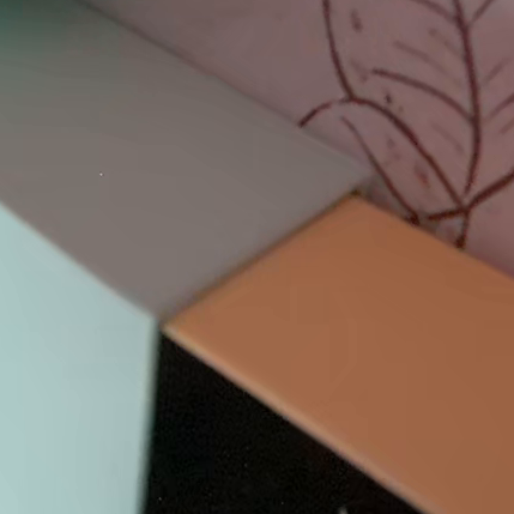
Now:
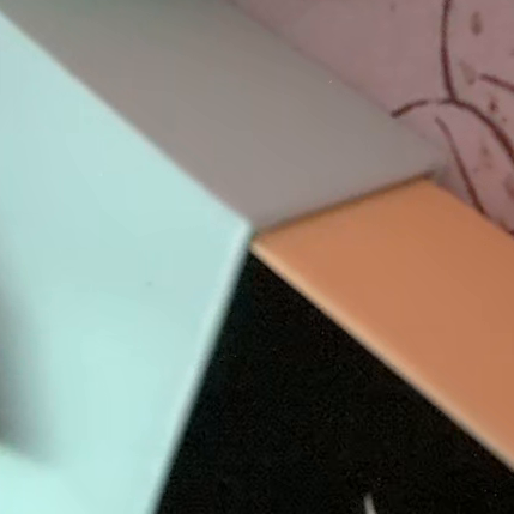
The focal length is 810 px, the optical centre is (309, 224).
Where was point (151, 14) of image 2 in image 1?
[53, 77]
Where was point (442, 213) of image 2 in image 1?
[358, 235]
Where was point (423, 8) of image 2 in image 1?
[305, 15]
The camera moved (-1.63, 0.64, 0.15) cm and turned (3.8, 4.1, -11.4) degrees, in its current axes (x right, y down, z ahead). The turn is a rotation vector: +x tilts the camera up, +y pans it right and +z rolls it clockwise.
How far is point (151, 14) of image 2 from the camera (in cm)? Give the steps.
Match in image 1: (53, 77)
Lens distortion: small, but non-square pixels can throw off triangulation
Estimated depth ≈ 9.7 cm
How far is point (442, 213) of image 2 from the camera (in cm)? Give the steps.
Match in image 1: (358, 235)
Lens distortion: small
Corrected for the turn = (358, 235) rotated by (-3.8, -4.1, 11.4) degrees = (292, 292)
Parallax in x = 292 - 442 = -150 px
Pixels from centre = 292 - 309 = -17 px
Depth = (focal length * move right - pixels from centre * move ahead) / parallax = (810 * (-1.63) - (-17) * 0.15) / (-150) = (-1320.3 - (-2.55)) / (-150) = -1317.75 / (-150) = 8.8 cm
